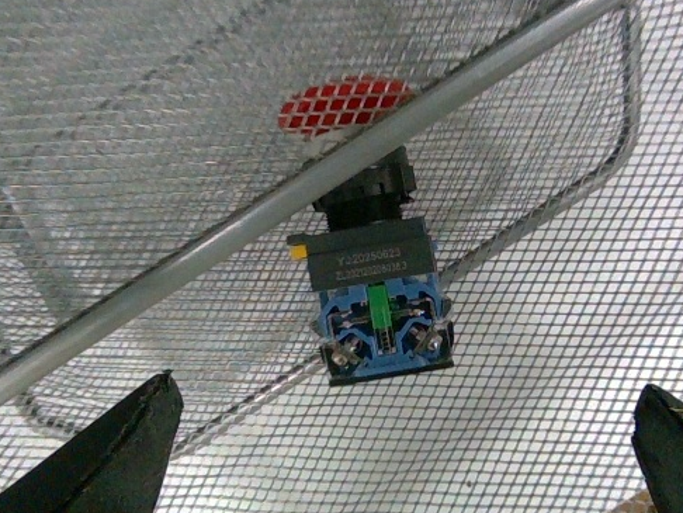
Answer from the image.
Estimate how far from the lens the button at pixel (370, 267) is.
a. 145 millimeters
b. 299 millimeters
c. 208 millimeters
a
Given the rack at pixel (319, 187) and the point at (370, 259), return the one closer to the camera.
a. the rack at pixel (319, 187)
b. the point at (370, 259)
a
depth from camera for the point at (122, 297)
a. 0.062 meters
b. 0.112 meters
b
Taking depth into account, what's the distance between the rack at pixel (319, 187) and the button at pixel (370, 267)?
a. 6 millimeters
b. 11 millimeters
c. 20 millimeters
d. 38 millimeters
d
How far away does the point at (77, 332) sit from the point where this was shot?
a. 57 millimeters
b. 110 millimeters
b
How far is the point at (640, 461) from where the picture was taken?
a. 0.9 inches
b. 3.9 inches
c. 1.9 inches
b
